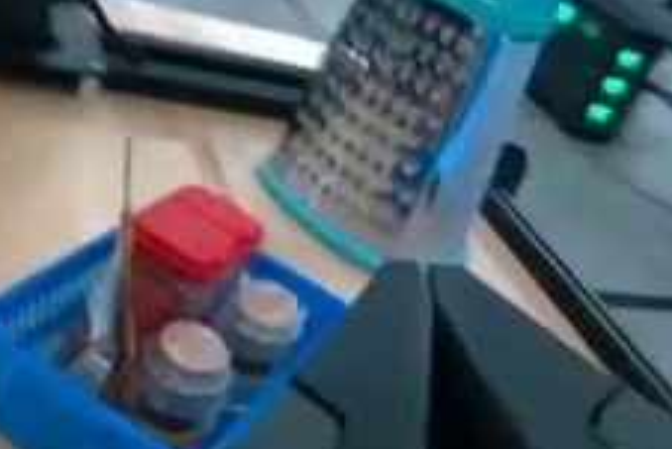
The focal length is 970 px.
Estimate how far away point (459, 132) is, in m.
0.611
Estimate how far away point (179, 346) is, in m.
0.398
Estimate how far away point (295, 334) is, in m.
0.451
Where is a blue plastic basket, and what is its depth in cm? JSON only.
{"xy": [52, 414], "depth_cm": 37.7}
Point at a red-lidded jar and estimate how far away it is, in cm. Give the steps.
Location: (197, 233)
Edge pixels: (132, 260), (248, 260)
Apparent size = 248 - 132 = 116 px
Physical size: about 5.2 cm
Distance = focal length * physical size / apparent size = 970 * 5.2 / 116 = 43.5 cm
